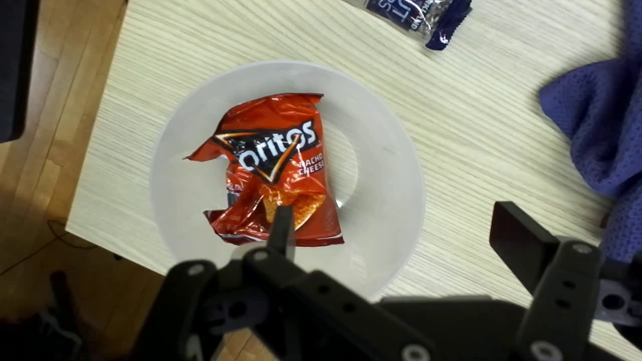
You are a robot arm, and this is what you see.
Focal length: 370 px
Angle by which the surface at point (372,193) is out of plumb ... 48 degrees
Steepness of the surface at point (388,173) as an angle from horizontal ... 63 degrees
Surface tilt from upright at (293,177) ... 77 degrees
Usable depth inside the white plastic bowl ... 3.4 inches
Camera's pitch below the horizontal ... 72 degrees
